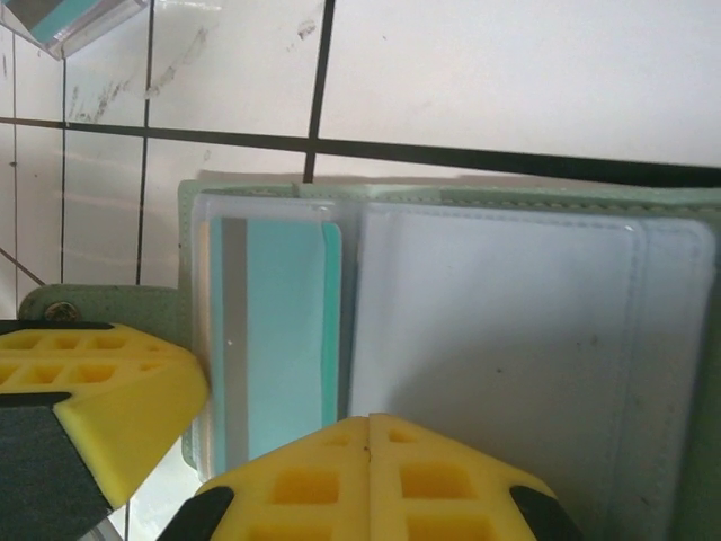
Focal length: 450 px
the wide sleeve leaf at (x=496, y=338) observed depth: 0.078 metres
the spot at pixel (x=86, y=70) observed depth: 0.216 metres
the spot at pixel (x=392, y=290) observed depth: 0.093 metres
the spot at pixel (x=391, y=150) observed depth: 0.102 metres
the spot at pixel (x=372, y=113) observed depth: 0.105 metres
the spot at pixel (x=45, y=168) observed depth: 0.266 metres
